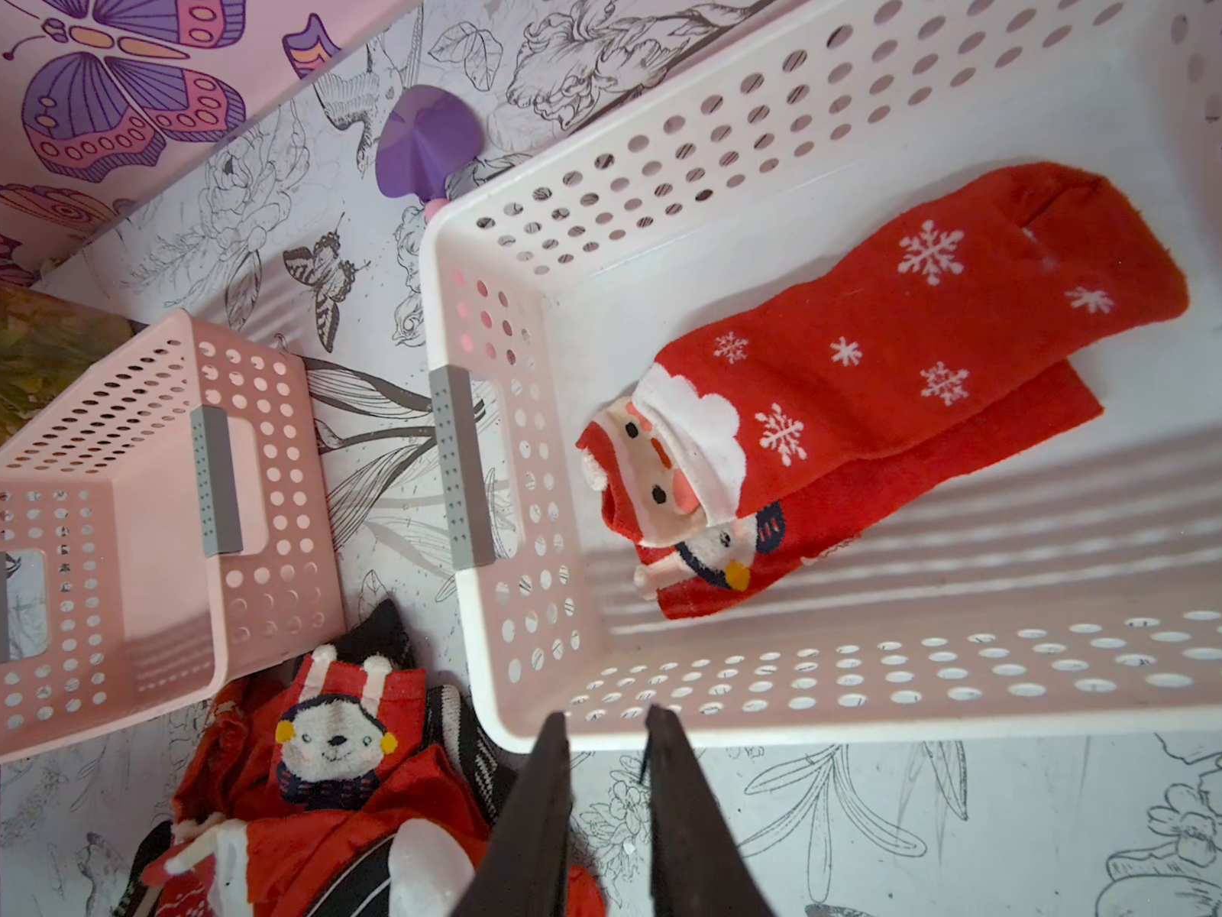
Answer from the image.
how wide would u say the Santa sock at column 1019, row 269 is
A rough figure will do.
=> The Santa sock at column 1019, row 269 is roughly 0.07 m across.
